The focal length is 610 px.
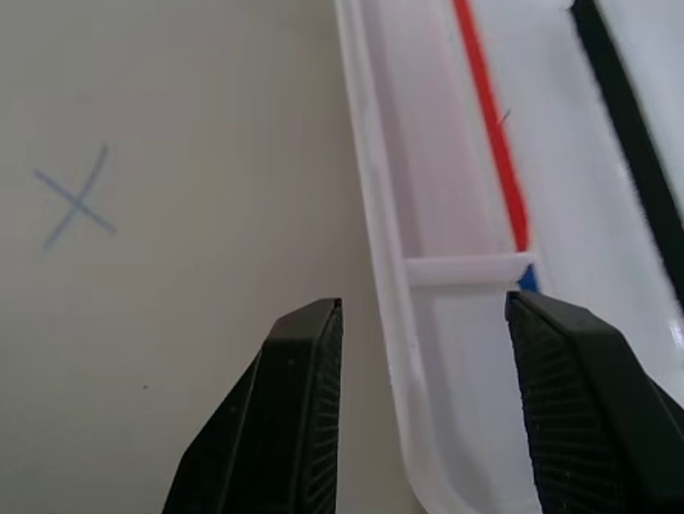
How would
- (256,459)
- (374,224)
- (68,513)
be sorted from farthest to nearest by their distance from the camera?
1. (374,224)
2. (68,513)
3. (256,459)

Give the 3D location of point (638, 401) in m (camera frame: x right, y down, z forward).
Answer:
(0.032, 0.016, 0.064)

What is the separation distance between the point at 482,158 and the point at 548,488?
12.6cm

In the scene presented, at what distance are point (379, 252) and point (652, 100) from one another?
11.2cm

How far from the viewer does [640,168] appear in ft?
0.623

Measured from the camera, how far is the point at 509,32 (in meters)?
0.211

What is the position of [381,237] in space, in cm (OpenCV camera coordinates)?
(1.1, -0.5, 16.5)

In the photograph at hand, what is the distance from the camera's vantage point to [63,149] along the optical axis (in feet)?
0.554

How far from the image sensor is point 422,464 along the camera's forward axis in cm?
13.8

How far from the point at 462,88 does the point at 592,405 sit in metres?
0.151

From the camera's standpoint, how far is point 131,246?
0.525 ft

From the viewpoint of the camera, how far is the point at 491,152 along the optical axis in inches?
7.31

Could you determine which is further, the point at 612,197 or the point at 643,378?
the point at 612,197

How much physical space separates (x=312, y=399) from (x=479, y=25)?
168mm

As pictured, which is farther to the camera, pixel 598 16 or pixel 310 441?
pixel 598 16

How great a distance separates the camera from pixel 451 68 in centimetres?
20.1

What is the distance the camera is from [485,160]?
18.6 centimetres

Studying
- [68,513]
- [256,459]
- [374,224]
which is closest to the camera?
[256,459]

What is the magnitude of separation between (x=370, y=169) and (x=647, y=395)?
0.395ft

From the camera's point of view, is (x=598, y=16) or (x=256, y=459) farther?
(x=598, y=16)

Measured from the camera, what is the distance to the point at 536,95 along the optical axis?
0.200 meters

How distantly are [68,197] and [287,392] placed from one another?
118 mm

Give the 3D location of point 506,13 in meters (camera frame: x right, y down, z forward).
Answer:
(0.059, -0.088, 0.215)
